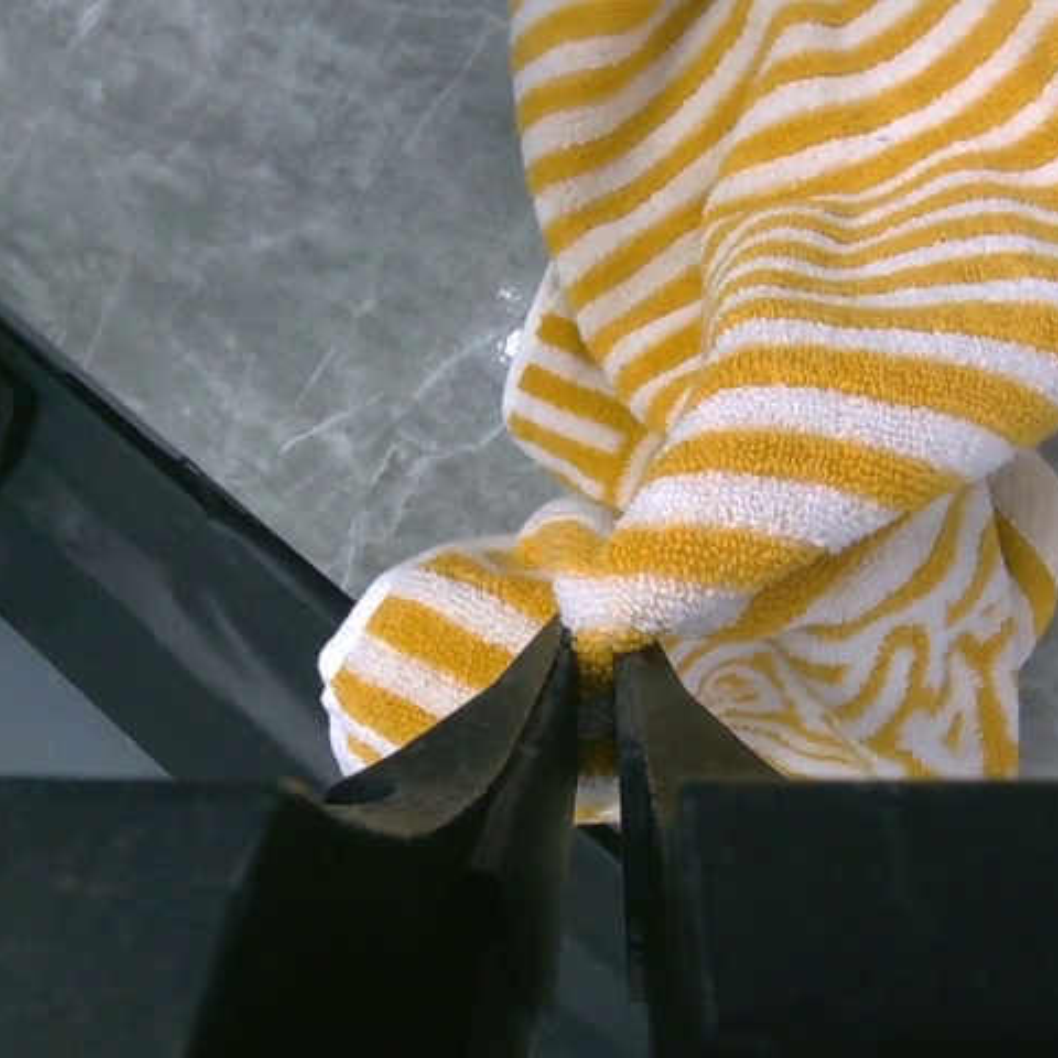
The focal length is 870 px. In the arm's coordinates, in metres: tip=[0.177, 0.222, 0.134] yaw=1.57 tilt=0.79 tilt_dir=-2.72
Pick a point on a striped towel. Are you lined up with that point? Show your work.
Striped towel: at (865, 236)
Going straight down, the gripper lands at: (776, 522)
Offset right in the picture ≈ 0.031 m
Offset up in the picture ≈ 0.074 m
Picture right, in the arm's axes = (cos(yaw), sin(yaw)) = (cos(1.57), sin(1.57)) = (0.001, 1.000)
Picture up, in the arm's axes = (-sin(yaw), cos(yaw)) = (-1.000, 0.001)
Move = offset right × picture right + offset up × picture up = 0.031 × (0.001, 1.000) + 0.074 × (-1.000, 0.001) = (-0.074, 0.031) m
Goal = tip + move = (0.177, 0.222) + (-0.074, 0.031) = (0.103, 0.253) m
Length of the move = √((-0.074)² + 0.031²) = 0.080 m
Lined up (within 0.02 m)? 0.080 ≥ 0.02, so no
